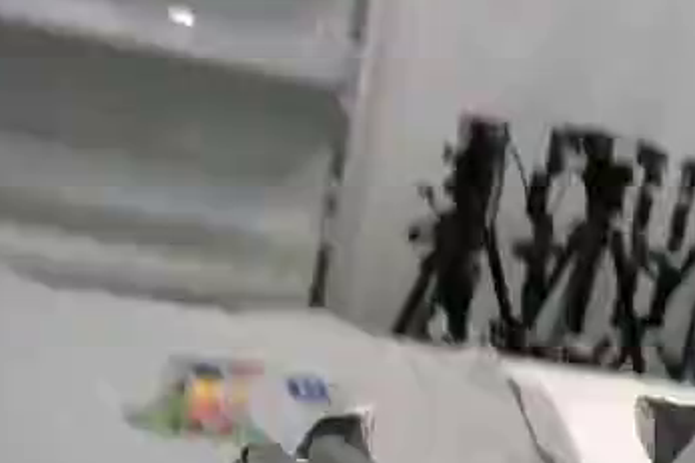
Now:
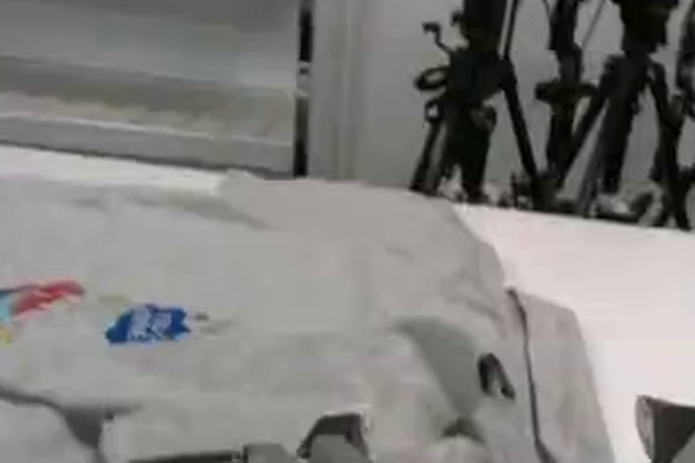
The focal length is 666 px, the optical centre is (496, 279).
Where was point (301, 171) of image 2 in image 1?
[318, 304]
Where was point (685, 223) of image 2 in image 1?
[641, 365]
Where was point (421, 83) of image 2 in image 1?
[412, 234]
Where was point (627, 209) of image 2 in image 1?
[590, 351]
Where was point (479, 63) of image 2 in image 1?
[467, 223]
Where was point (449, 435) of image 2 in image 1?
out of view
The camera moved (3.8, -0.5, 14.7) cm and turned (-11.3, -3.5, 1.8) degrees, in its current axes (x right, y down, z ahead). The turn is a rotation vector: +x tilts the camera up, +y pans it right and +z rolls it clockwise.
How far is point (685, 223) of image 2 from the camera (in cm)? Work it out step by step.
Match in image 1: (641, 365)
Lens distortion: small
Without the rotation = (641, 365) rotated by (11.3, 3.5, -1.8) degrees = (684, 228)
Parallax in y = 228 − 223 = 5 px, too small to triangulate
Estimated depth ≈ 123.3 cm
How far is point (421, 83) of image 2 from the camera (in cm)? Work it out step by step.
Match in image 1: (412, 234)
Lens distortion: small
Without the rotation = (412, 234) rotated by (11.3, 3.5, -1.8) degrees = (448, 101)
Parallax in x = 448 − 421 = 27 px
Pixels from centre = 448 − 496 = -48 px
Depth = (focal length × move right − pixels from centre × move ahead) / parallax = (666 × 3.8 − (-48) × 14.7) / 27 = (2530.8 − (-705.6)) / 27 = 3236.4 / 27 = 119.9 cm
